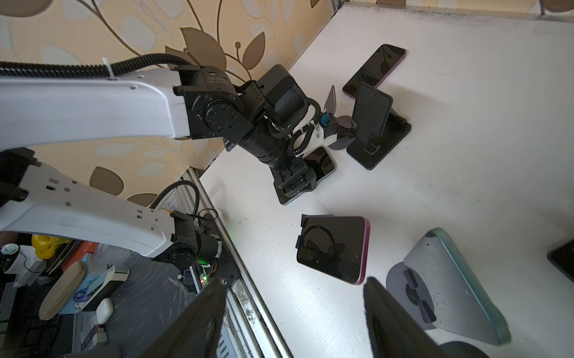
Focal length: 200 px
Measure how far the purple-edged phone is from the gripper's fingertips. Tell me briefly.
=> About 182 millimeters from the purple-edged phone.
